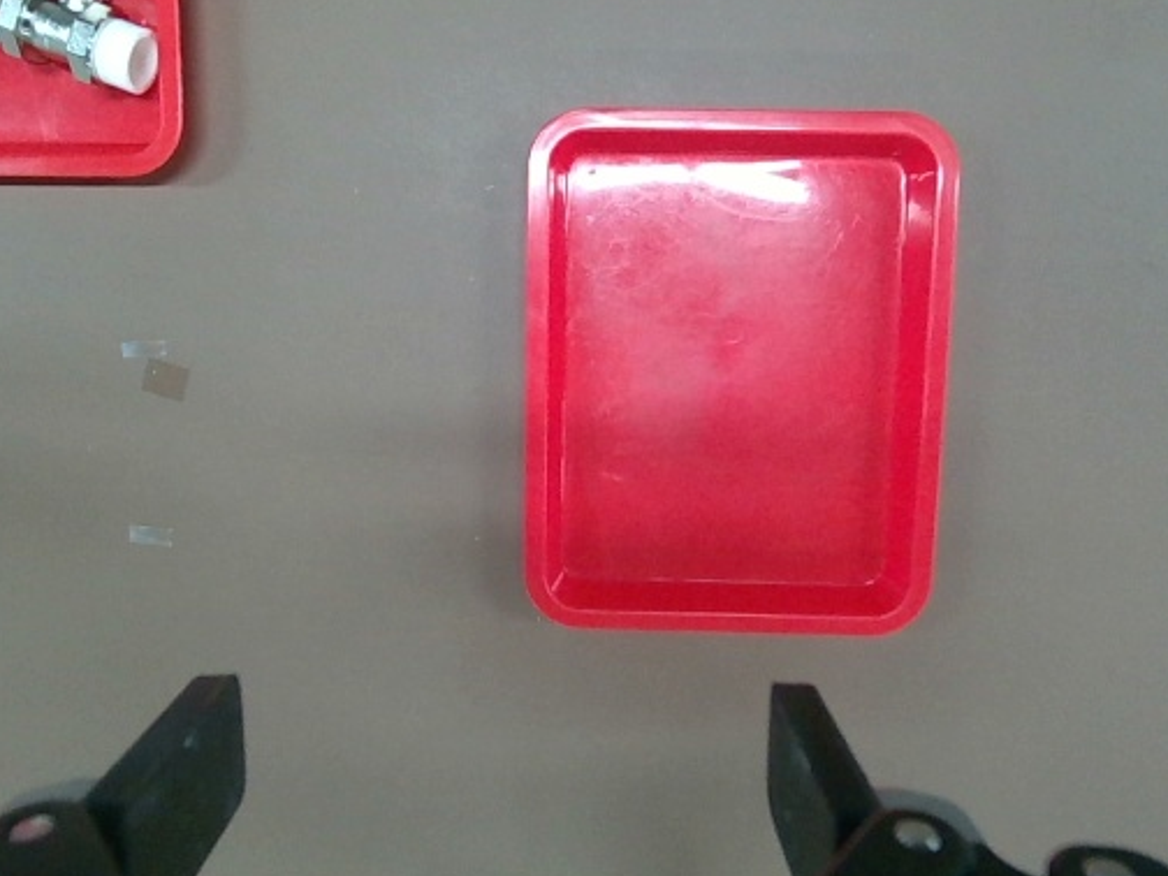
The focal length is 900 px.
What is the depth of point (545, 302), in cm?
56.1
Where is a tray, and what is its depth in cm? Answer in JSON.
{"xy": [740, 272], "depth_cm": 58.1}
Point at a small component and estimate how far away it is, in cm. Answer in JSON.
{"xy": [70, 24], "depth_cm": 53.5}
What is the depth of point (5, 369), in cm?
61.3
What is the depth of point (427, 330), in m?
0.598
